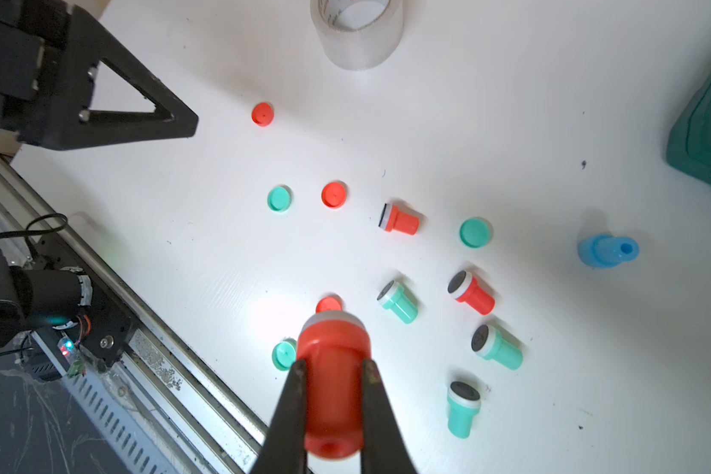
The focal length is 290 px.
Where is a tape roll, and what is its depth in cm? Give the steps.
Position in the image: (356, 4)
Edges: (312, 18), (403, 18)
Size in pixels = 403 - 312 = 91 px
Physical size: about 9.8 cm
Depth = focal length * physical size / size in pixels = 290 * 9.8 / 91 = 31.2 cm
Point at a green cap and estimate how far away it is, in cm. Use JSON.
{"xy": [476, 230], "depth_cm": 27.7}
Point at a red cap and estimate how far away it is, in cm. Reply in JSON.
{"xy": [262, 113], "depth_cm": 35.6}
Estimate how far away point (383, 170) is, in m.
0.308
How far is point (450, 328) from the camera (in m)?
0.269
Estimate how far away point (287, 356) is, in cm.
29.9
